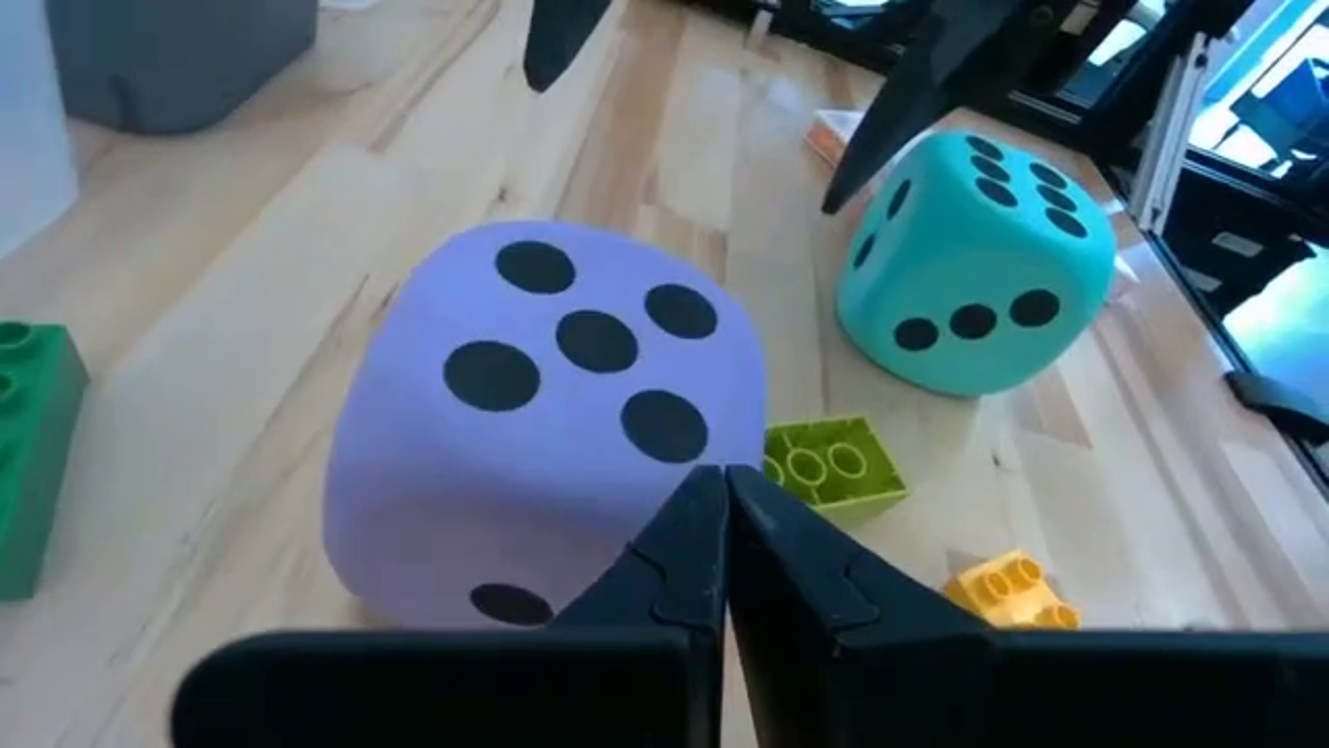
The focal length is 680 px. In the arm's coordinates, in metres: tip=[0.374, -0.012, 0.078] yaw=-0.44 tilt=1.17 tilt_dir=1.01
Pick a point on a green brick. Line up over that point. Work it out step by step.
Green brick: pixel (44, 375)
Where the gripper would land: (611, 697)
Offset right in the picture ≈ -0.146 m
Offset up in the picture ≈ 0.048 m
Picture right, in the arm's axes = (cos(yaw), sin(yaw)) = (cos(-0.44), sin(-0.44)) = (0.905, -0.426)
Picture up, in the arm's axes = (-sin(yaw), cos(yaw)) = (0.426, 0.905)
Move = offset right * picture right + offset up * picture up = -0.146 * (0.905, -0.426) + 0.048 * (0.426, 0.905) = (-0.112, 0.106) m
Goal = tip + move = (0.374, -0.012) + (-0.112, 0.106) = (0.262, 0.094) m
Length of the move = sqrt((-0.112)^2 + 0.106^2) = 0.154 m
Lined up before the move (within 0.02 m)? 0.154 >= 0.02, so no
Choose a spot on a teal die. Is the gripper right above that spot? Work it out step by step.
Teal die: pixel (977, 279)
Where the gripper would land: (611, 697)
Offset right in the picture ≈ 0.113 m
Offset up in the picture ≈ 0.138 m
Picture right, in the arm's axes = (cos(yaw), sin(yaw)) = (cos(-0.44), sin(-0.44)) = (0.905, -0.426)
Picture up, in the arm's axes = (-sin(yaw), cos(yaw)) = (0.426, 0.905)
Move = offset right * picture right + offset up * picture up = 0.113 * (0.905, -0.426) + 0.138 * (0.426, 0.905) = (0.161, 0.077) m
Goal = tip + move = (0.374, -0.012) + (0.161, 0.077) = (0.535, 0.065) m
Length of the move = sqrt(0.161^2 + 0.077^2) = 0.178 m
Lined up (within 0.02 m)? 0.178 >= 0.02, so no
